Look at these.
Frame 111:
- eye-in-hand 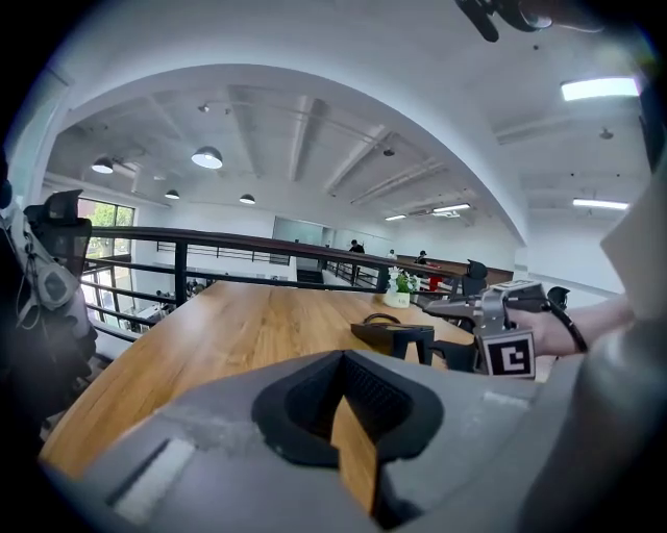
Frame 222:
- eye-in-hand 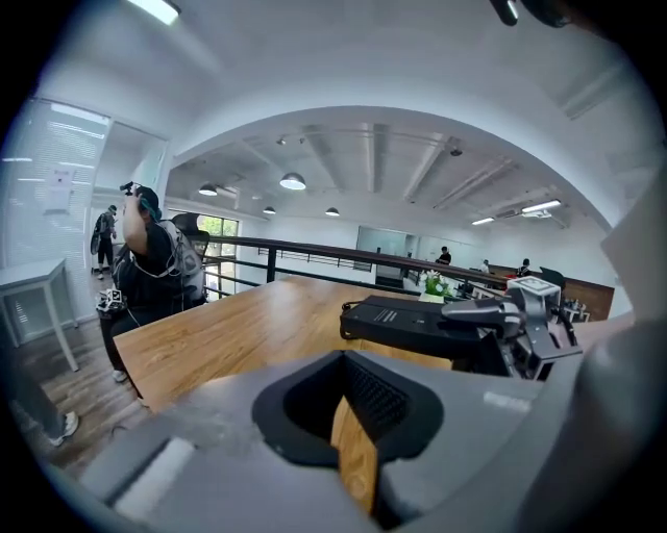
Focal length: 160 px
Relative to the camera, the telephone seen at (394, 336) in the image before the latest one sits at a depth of 262 millimetres.
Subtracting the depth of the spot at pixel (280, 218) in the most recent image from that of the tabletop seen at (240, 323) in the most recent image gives -5549 millimetres.
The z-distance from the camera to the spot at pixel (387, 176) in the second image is 4312 millimetres.
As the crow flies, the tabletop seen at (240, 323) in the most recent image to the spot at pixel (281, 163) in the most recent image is 4806 millimetres.
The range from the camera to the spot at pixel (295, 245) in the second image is 1153 millimetres.
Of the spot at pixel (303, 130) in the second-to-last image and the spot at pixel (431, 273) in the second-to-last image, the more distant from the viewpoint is the spot at pixel (303, 130) in the second-to-last image.
